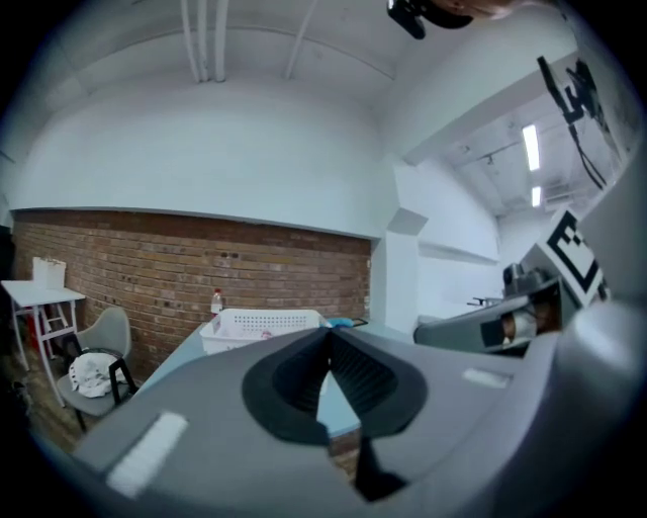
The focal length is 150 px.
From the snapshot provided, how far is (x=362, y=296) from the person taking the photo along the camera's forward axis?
1252 millimetres

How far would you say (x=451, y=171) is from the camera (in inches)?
86.10

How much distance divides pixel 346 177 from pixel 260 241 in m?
0.83

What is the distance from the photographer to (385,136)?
1.33 m

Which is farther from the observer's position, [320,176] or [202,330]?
[320,176]

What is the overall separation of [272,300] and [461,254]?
2875 millimetres

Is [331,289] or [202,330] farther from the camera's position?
[331,289]

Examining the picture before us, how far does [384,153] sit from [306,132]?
81.5 cm

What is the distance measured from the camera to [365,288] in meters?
1.27

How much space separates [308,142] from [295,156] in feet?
0.67

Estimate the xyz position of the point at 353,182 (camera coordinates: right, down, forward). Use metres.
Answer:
(0.224, -0.583, 1.175)

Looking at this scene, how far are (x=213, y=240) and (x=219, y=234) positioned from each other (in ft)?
0.18

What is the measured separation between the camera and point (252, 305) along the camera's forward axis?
3.013 feet

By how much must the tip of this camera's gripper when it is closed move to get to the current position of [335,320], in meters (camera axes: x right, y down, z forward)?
(0.053, 0.390, 0.855)

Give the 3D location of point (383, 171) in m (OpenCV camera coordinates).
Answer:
(0.513, -0.732, 1.217)

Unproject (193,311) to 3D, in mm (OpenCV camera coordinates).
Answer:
(-844, 368, 760)

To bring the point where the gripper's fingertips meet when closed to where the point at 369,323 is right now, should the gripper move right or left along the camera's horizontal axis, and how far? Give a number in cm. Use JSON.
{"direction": "right", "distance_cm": 32.2}

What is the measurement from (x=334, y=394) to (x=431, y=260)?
195.2 centimetres

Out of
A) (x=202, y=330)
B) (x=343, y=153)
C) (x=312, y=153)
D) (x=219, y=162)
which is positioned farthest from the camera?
(x=343, y=153)

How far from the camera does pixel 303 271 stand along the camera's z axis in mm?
1082

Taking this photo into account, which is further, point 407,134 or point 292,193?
point 407,134

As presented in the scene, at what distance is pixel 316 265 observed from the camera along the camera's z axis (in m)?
1.13

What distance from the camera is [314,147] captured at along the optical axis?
3.528 feet

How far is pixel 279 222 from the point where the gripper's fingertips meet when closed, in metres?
0.90

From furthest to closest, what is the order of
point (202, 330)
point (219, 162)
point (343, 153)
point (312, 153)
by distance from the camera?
point (343, 153)
point (312, 153)
point (219, 162)
point (202, 330)

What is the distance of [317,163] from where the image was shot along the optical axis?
1067 millimetres

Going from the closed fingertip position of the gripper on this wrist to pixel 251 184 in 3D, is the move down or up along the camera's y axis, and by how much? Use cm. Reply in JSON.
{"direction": "up", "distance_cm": 49.2}
